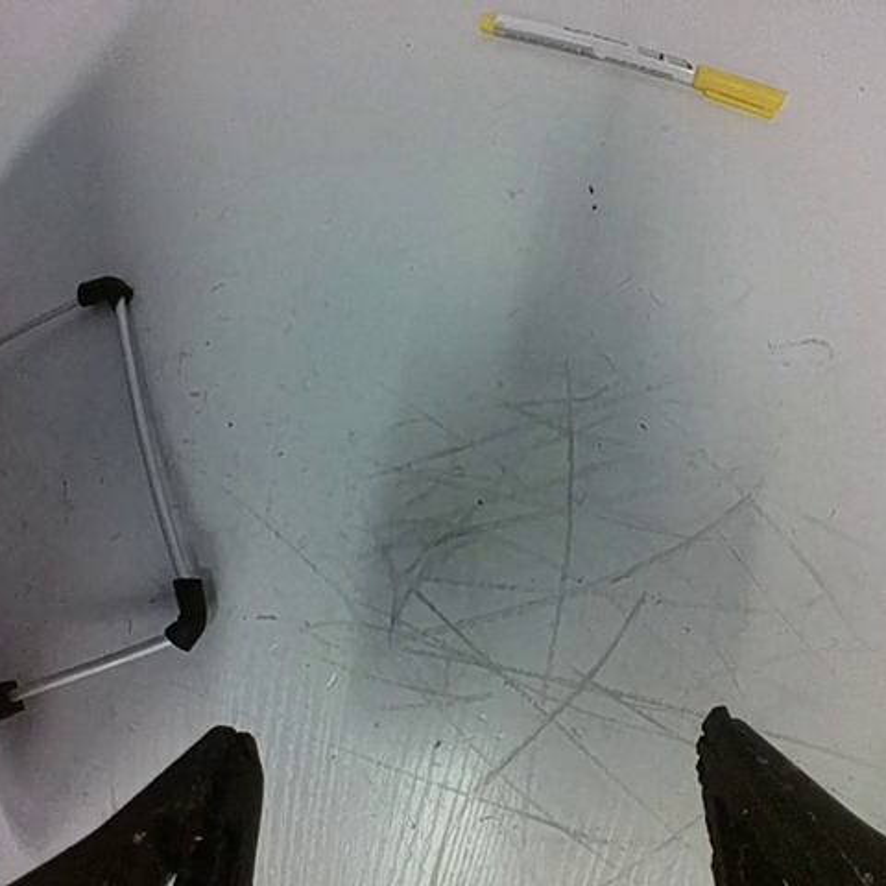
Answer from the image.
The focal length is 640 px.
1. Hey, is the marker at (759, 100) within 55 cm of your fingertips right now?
Yes.
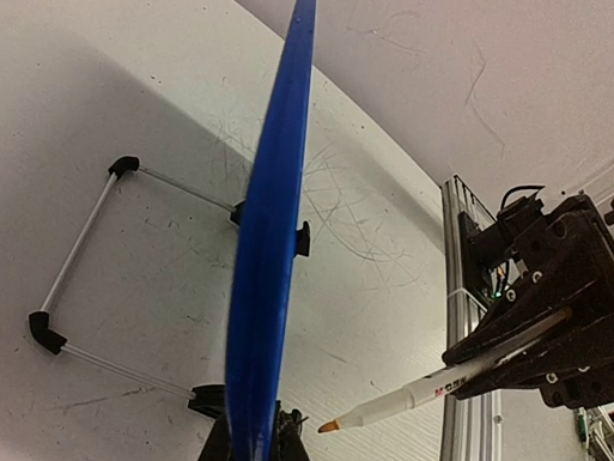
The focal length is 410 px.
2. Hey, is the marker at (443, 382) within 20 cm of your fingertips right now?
Yes.
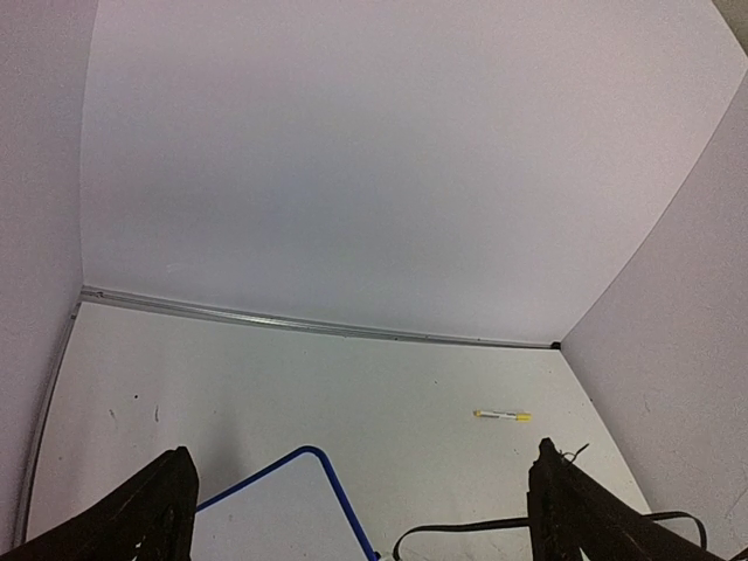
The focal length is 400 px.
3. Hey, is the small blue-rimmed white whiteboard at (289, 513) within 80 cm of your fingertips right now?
Yes.
